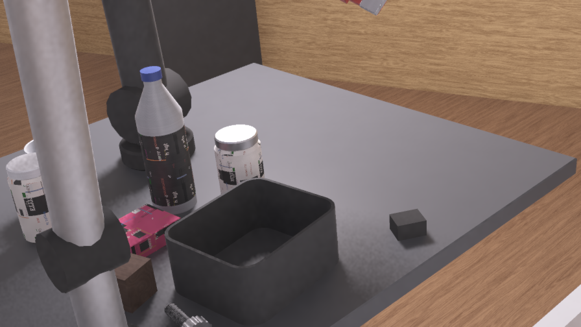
The block @ (408, 224) vs the bolt @ (184, 318): is the first one farther from the camera?
1) Yes
2) No
Answer: 1) Yes
Of point (181, 74) and the jar @ (237, 156), which sits deeper in the scene?
1) point (181, 74)
2) the jar @ (237, 156)
Answer: 1) point (181, 74)
Going by depth from the camera, is point (201, 239) the nearer one relative to point (209, 193)?
1) Yes
2) No
Answer: 1) Yes
